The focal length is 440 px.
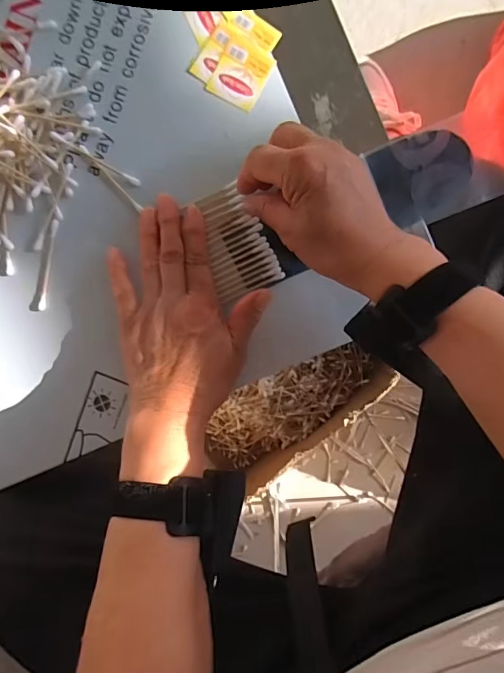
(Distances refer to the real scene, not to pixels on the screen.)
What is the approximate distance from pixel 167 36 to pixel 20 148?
0.467 feet

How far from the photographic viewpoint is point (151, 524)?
0.27 m

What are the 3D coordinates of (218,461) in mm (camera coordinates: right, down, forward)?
(-60, 225, 802)

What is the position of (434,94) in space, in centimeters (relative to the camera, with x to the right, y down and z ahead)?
(31.2, -41.4, 76.2)

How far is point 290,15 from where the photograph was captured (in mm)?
340

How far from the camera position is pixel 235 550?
2.716 ft

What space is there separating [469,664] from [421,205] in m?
0.30

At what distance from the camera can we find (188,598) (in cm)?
26.2

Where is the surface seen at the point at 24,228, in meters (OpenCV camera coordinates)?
(-0.183, -0.087, 0.358)

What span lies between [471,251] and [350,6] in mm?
633

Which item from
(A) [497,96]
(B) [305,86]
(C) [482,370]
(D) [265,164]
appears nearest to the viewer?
(C) [482,370]

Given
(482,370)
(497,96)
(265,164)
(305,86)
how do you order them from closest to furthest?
(482,370), (265,164), (305,86), (497,96)

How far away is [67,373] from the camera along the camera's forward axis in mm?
368

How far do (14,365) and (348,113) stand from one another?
33.4 centimetres

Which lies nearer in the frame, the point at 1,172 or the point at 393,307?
the point at 393,307

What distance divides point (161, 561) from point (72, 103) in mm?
339

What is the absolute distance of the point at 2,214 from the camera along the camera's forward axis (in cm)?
35.5

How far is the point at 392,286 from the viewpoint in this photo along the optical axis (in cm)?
26.0

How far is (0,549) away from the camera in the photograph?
36.5 centimetres

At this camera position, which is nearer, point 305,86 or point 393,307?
point 393,307

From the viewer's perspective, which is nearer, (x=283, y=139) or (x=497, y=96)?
(x=283, y=139)

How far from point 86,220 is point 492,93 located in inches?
25.88

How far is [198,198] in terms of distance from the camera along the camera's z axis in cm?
34.7
